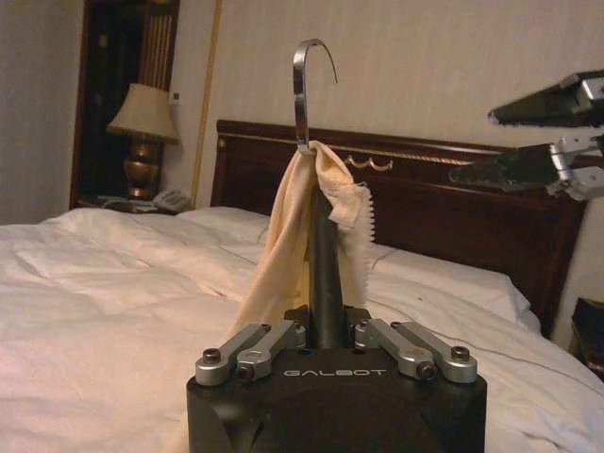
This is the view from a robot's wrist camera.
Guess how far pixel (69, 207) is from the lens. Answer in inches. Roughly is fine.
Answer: 133 in
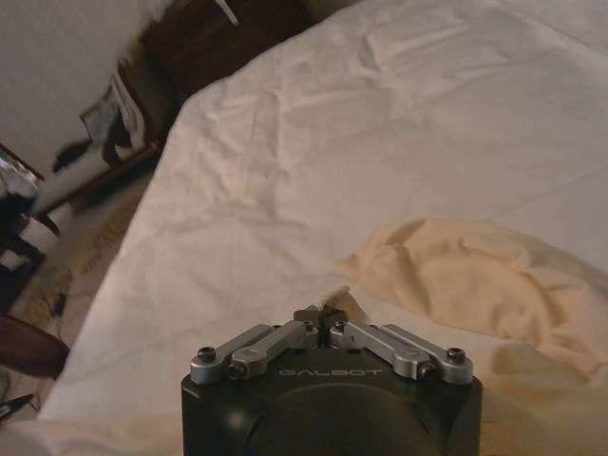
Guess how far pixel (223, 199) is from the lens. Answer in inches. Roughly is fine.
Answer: 33 in
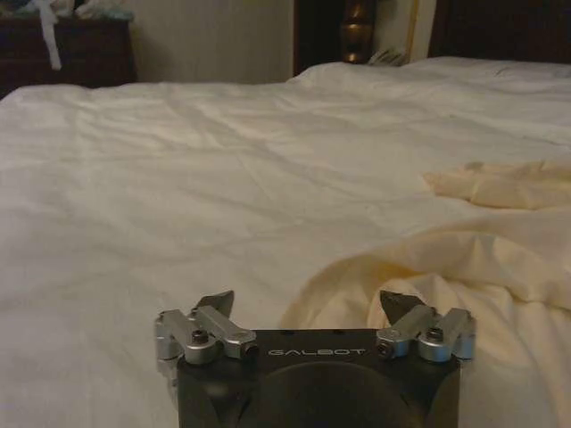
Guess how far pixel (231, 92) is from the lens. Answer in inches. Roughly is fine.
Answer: 51 in
